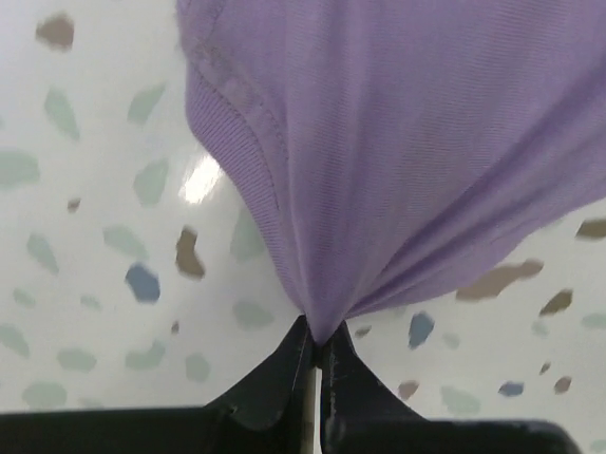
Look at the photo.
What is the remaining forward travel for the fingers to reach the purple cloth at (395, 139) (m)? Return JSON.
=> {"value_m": 0.032}
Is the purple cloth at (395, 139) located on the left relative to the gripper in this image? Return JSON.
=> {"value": false}
